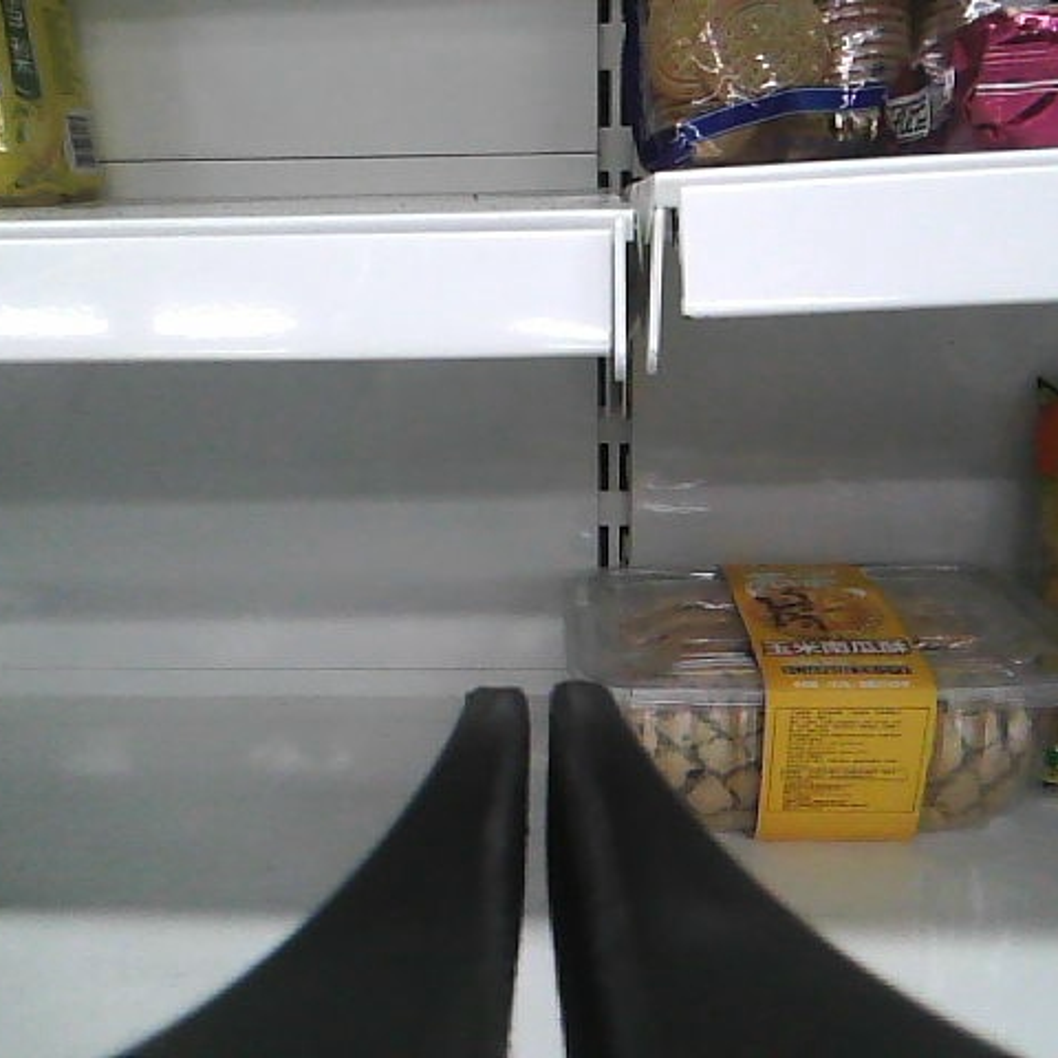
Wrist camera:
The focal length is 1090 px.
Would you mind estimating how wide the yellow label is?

0.072 m

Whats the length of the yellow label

0.147 m

